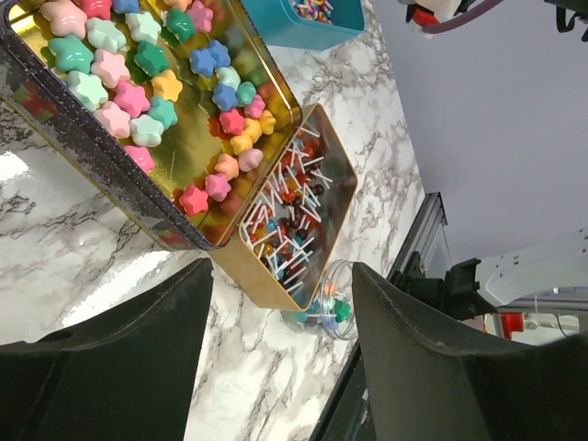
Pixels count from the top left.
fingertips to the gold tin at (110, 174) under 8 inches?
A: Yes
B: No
A: Yes
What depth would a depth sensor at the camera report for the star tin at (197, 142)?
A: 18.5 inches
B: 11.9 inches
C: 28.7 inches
B: 11.9 inches
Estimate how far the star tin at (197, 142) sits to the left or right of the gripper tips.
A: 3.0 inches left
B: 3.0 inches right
A: 3.0 inches left
